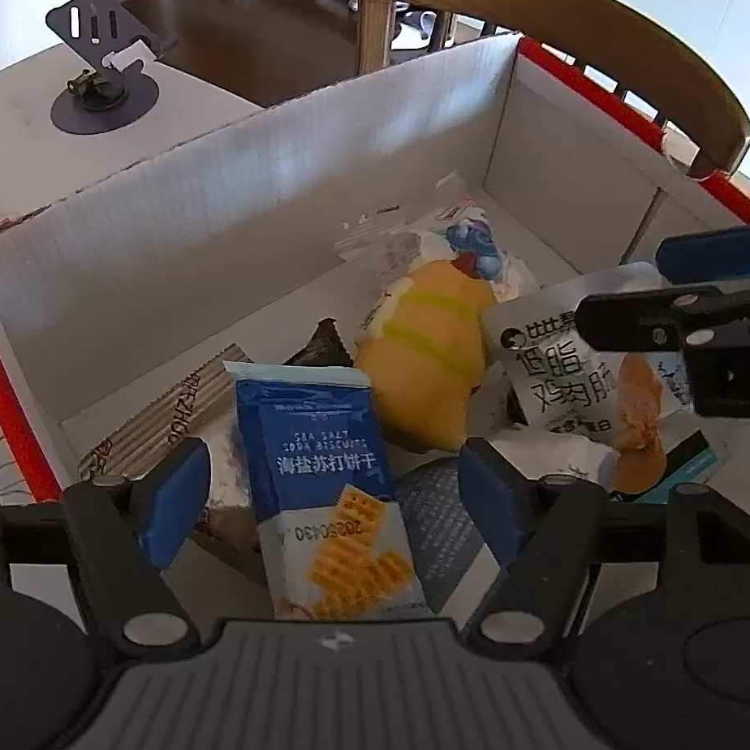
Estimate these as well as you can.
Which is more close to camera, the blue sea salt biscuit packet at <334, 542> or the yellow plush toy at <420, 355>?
blue sea salt biscuit packet
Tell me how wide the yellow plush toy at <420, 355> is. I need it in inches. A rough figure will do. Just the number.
2
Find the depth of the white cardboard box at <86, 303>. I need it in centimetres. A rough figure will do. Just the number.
22
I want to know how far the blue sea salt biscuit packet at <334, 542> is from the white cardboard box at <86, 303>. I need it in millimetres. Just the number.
129
